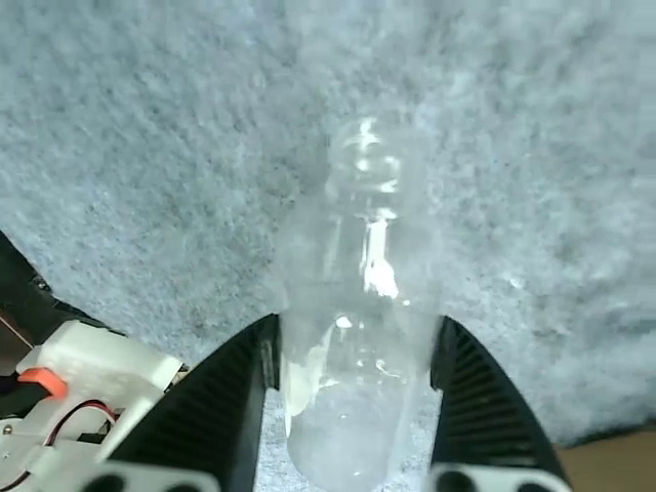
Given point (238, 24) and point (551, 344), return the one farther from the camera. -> Point (551, 344).
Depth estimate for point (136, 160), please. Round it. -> 14 cm.
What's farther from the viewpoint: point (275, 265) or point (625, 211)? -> Point (275, 265).
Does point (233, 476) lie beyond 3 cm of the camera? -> Yes.
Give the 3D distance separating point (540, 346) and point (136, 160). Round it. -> 14 cm.
